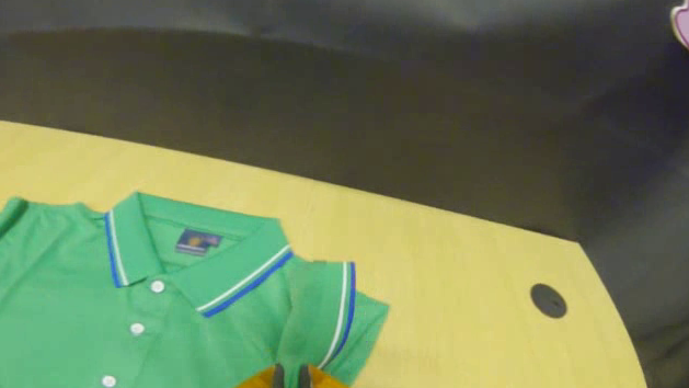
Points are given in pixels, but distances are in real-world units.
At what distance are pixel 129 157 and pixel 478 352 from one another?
1.478 ft

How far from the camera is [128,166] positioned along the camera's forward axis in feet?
1.168

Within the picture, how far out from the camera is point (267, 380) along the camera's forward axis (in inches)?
4.67

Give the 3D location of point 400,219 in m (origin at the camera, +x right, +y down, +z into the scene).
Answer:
(0.064, 0.033, 0.397)

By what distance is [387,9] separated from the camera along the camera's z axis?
274mm

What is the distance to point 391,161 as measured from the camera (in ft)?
1.286

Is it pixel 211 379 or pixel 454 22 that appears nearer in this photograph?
pixel 211 379

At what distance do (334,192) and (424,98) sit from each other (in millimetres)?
163

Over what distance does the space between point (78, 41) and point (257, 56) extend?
0.780 ft

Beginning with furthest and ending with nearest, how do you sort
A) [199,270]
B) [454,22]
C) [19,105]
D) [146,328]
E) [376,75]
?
[19,105]
[376,75]
[454,22]
[199,270]
[146,328]

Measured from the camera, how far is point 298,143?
1.266 feet

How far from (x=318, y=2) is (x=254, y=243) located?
255 mm

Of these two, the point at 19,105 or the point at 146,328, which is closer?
the point at 146,328

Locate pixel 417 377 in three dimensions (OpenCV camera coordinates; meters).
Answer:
(0.060, 0.153, 0.225)

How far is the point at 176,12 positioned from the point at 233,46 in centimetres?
7.8

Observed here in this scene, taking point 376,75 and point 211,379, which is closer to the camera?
point 211,379

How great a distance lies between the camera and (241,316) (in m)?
0.225

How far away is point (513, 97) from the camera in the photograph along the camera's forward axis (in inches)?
12.33

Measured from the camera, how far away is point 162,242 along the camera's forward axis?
264 mm

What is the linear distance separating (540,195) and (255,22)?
395 mm

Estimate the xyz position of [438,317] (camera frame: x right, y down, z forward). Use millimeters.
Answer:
(86, 120, 283)

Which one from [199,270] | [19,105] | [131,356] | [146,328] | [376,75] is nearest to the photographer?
[131,356]

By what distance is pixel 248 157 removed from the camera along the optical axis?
1.340 ft
